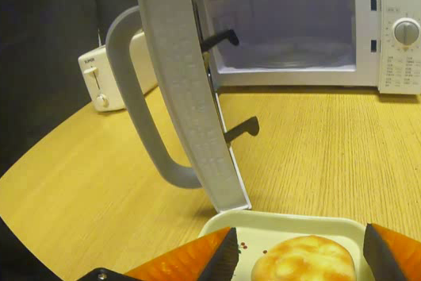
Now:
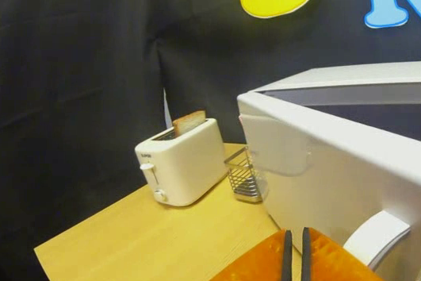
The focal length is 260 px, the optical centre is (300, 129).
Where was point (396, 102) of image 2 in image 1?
out of view
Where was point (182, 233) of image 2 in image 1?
[124, 128]
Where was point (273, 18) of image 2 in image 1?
out of view
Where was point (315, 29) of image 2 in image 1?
out of view
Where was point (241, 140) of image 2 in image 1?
hidden
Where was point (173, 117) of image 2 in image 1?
hidden
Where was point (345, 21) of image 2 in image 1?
out of view
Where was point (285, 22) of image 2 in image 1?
out of view
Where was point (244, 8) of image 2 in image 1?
out of view
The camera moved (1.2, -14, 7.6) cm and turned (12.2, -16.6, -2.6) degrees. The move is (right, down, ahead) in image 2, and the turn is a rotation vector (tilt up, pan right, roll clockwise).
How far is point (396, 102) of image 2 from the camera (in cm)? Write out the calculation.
Same point in image 1: out of view, so can't triangulate
Depth by eye ≈ 28.8 cm
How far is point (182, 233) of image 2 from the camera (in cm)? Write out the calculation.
Same point in image 1: (124, 128)
Lens distortion: too large to triangulate
Depth by eye ≈ 41.3 cm
